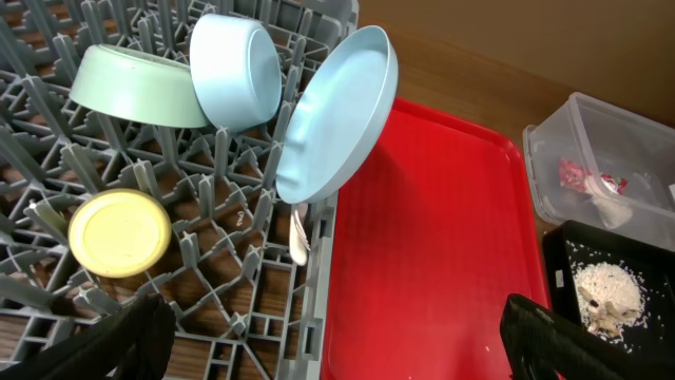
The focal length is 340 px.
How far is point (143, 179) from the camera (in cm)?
28.8
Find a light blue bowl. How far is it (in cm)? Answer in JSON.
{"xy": [339, 119], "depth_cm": 36.1}
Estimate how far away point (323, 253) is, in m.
0.283
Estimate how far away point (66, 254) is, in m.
0.297
